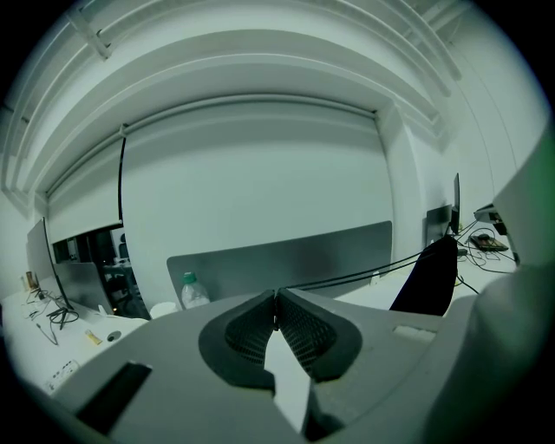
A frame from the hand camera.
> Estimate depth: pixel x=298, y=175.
0.629 metres, roughly.
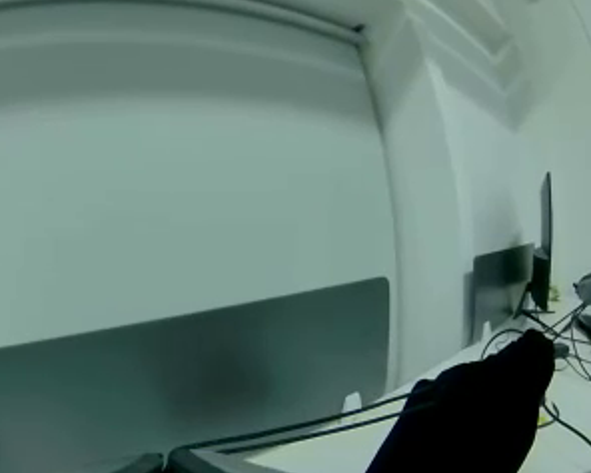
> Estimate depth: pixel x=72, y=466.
0.224 metres, roughly.
